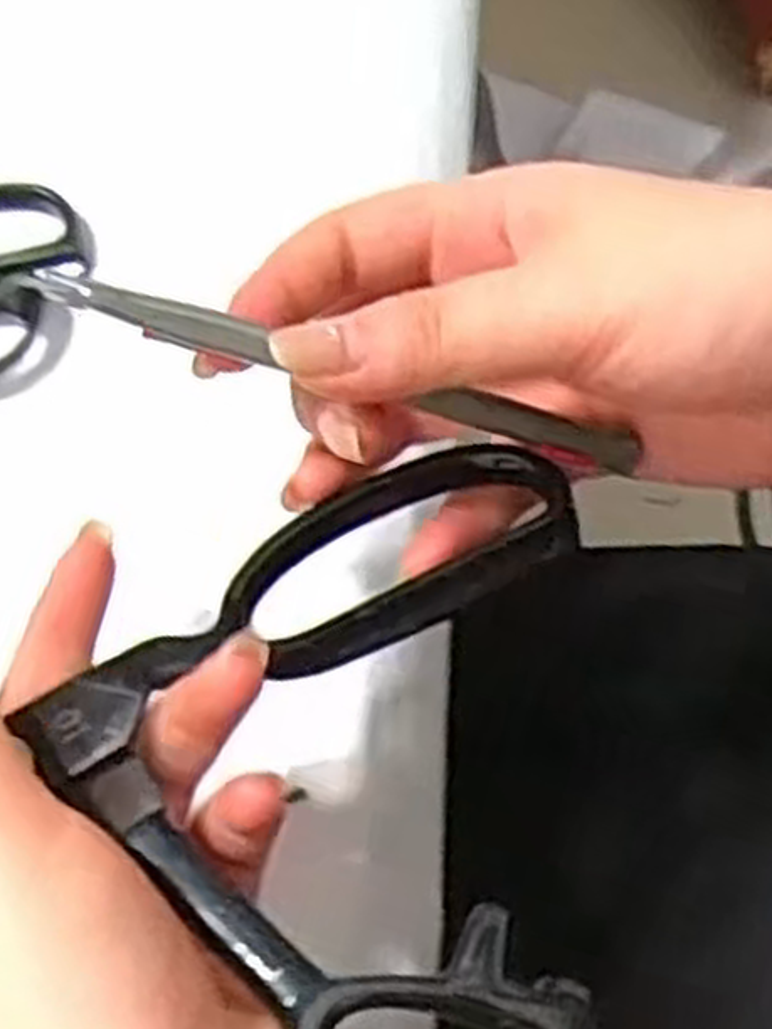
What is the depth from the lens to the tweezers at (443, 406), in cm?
29.6
